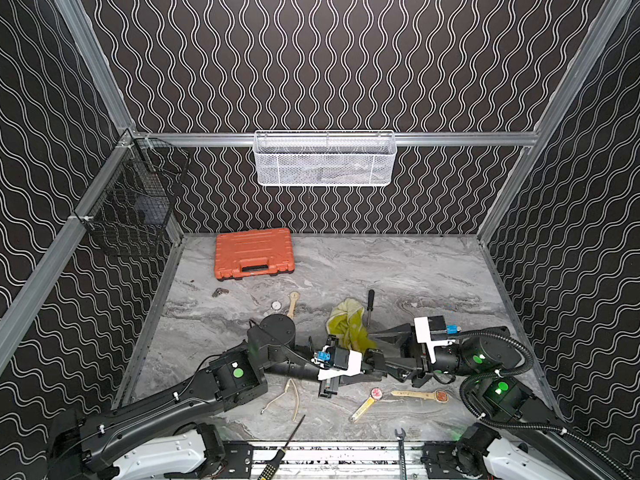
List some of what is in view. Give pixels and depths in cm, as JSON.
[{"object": "black wire basket", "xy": [129, 210], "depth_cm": 96.3}, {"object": "yellow strap red dial watch", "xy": [376, 394], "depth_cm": 85.7}, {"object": "red plastic tool case", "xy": [268, 252], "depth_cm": 111.7}, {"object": "black yellow screwdriver", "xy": [267, 475], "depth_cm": 72.0}]
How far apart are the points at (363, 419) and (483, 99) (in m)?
0.92
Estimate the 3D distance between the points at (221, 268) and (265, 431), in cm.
51.8
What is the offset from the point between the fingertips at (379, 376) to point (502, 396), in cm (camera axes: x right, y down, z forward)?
20.0, 2.6, -1.9
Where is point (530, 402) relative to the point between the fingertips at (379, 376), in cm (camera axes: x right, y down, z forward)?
24.0, 3.2, -2.9
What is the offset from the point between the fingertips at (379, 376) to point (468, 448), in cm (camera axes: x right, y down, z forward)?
20.4, 18.3, 10.8
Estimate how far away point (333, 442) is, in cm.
79.5
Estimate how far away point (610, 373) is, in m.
0.71
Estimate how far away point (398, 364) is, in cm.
53.8
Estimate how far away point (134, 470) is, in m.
0.51
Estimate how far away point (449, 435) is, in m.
0.80
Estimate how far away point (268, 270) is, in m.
1.07
